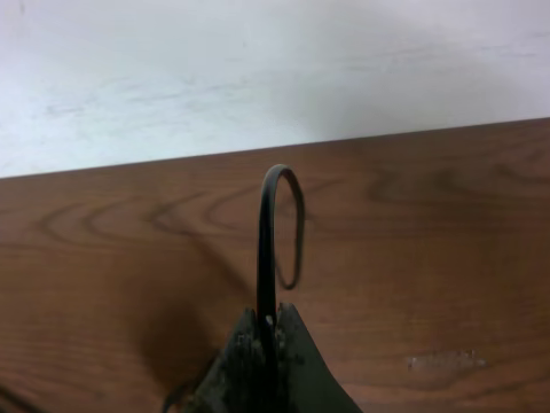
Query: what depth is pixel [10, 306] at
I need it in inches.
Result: 21.4
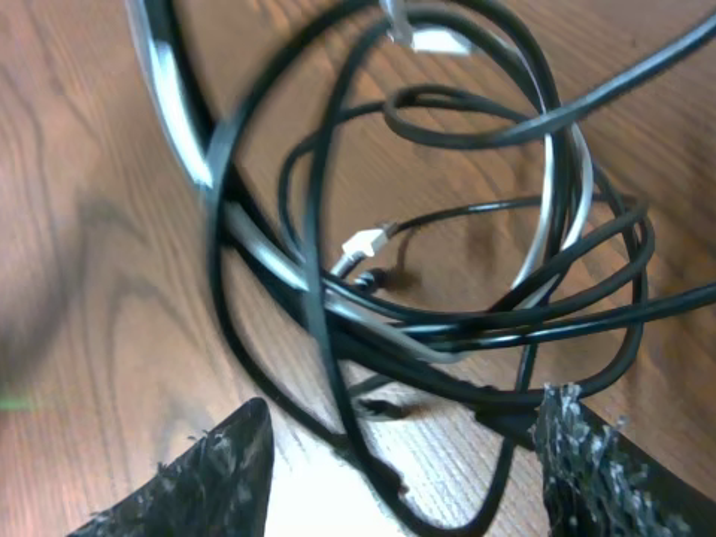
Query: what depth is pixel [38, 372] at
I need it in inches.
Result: 14.7
